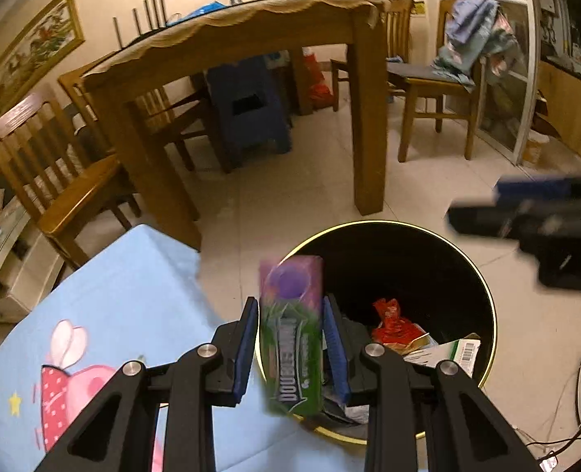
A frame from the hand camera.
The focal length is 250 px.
[INFO] the red wrapper camera range (inches): 13.9
[INFO] the blue-clothed table located at (x=122, y=286) depth estimate (inches): 9.8
[INFO] dining table pixel: (x=368, y=122)
[INFO] white carton in frame: Yes
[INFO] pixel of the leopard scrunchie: Not in the image
